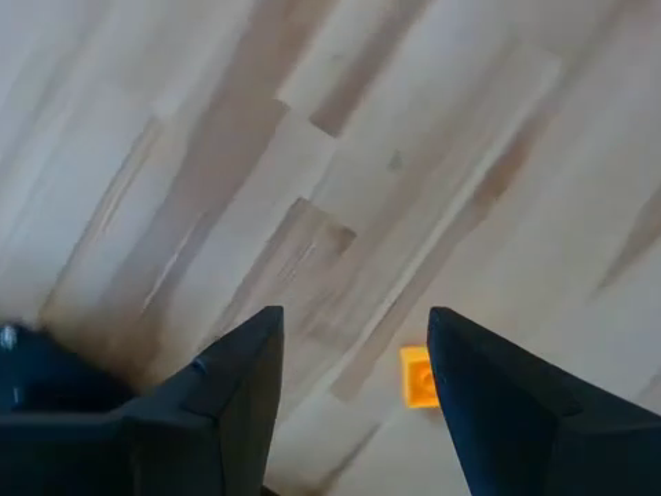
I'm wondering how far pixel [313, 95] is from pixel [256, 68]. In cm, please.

3.7 centimeters

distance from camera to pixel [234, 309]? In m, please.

0.287 meters

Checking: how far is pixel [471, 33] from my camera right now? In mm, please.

264 millimeters

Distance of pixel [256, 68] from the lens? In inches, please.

10.4 inches

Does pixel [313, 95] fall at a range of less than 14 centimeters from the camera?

no

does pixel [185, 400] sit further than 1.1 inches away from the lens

yes

